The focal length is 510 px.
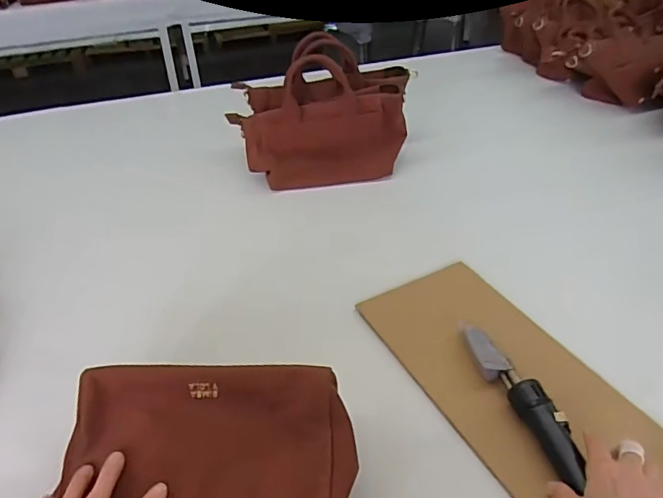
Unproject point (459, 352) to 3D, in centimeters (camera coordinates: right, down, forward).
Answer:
(15.8, 12.8, 63.9)

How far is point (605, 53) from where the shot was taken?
1.226 m

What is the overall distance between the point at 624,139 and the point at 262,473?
1040 millimetres

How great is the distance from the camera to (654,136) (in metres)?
1.110

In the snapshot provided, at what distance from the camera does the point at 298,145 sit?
3.210ft

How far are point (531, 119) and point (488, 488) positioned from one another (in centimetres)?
92.9

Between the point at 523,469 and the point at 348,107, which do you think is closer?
the point at 523,469

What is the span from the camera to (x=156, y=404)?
1.529ft

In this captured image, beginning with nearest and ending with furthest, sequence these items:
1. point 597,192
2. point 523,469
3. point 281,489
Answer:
point 281,489 < point 523,469 < point 597,192

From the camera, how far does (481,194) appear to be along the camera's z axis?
103.9cm

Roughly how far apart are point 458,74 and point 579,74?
303 millimetres

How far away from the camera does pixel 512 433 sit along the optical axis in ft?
1.798

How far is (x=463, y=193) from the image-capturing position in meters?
1.053

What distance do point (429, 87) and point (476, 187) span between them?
1.355 ft

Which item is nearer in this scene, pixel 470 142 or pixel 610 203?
pixel 610 203

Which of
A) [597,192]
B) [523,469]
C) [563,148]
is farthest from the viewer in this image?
[563,148]

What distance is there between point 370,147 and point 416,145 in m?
0.213

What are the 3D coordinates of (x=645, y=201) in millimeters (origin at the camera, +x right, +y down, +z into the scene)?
(504, -76, 834)

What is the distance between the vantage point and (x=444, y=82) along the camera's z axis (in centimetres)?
137.0

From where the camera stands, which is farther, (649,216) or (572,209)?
(572,209)

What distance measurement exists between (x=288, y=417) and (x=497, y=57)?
1447 millimetres

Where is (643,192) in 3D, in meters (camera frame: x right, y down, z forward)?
(0.507, -0.091, 0.843)

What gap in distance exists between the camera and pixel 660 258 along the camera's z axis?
78.1 cm
